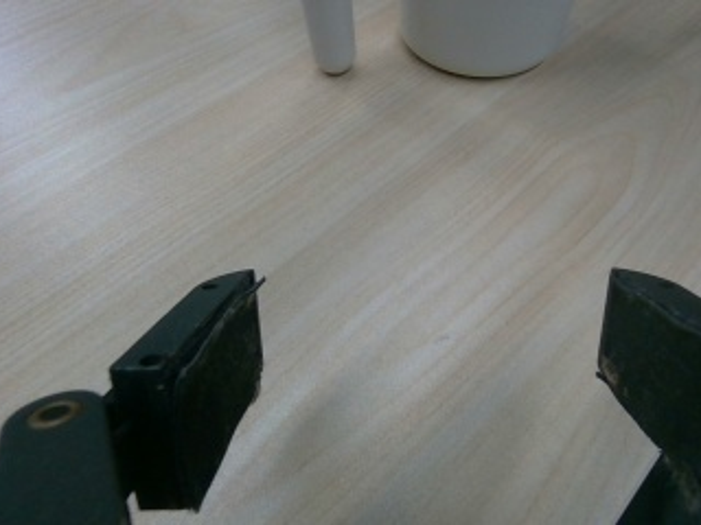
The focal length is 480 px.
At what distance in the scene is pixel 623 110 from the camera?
0.175 m

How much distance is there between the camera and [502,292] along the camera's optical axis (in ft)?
0.451

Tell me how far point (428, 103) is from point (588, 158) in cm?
6.4

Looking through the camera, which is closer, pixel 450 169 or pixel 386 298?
pixel 386 298

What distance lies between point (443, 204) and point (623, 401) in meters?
0.088

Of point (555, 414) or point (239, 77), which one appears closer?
point (555, 414)

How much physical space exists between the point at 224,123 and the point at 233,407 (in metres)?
0.133

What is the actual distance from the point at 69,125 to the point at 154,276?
8.6 cm

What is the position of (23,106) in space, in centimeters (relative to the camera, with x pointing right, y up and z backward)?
(-13.1, 6.3, -20.3)

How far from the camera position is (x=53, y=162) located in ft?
0.600

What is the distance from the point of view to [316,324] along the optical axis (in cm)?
13.8

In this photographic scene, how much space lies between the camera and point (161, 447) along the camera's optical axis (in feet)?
0.216

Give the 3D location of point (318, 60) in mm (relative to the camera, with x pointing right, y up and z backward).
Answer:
(-12, 81, -191)

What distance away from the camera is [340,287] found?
0.471ft

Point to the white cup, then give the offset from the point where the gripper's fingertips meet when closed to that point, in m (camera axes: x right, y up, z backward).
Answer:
(487, 38), offset (0.031, 0.091, -0.060)

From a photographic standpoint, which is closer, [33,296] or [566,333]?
[566,333]

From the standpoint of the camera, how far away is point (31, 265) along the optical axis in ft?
0.519

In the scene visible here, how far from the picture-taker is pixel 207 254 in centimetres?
15.4
